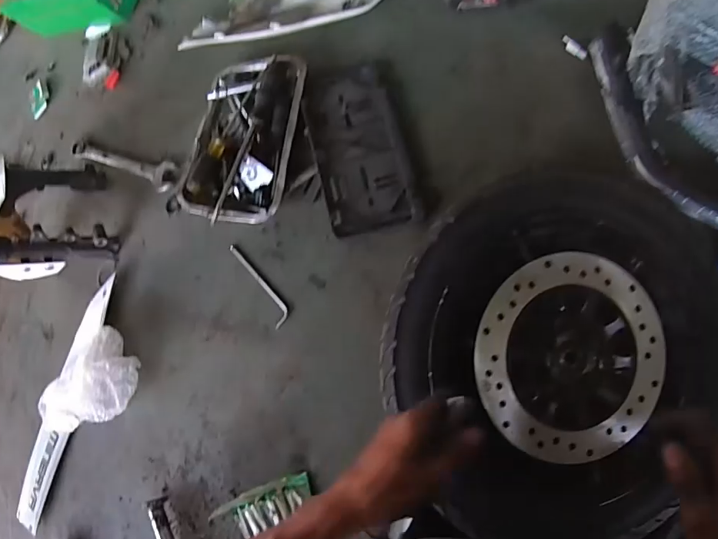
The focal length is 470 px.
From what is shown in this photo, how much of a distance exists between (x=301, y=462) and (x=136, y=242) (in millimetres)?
532

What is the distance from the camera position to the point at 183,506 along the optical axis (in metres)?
0.688

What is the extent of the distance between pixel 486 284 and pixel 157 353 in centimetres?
58.2

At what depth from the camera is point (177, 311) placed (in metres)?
0.781

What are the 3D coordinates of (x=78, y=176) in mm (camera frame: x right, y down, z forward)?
(-582, -218, 868)

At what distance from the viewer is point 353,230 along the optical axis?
0.677 m

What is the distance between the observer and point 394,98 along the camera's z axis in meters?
0.707

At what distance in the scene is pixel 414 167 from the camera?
0.668 meters

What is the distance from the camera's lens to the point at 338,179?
70.1 cm

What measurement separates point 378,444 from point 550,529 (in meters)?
0.281

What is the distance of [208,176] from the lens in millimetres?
762

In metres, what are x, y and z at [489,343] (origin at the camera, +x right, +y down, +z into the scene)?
(0.143, 0.075, 0.494)

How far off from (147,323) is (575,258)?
713 millimetres

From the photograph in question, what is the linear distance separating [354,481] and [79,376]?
2.014ft

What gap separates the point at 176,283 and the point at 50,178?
1.353 feet

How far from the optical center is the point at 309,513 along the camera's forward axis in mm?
312

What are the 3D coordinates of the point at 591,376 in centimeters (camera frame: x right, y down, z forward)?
(25.7, 10.3, 45.8)

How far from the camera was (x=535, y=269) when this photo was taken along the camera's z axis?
19.49 inches

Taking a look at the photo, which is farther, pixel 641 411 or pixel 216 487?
pixel 216 487
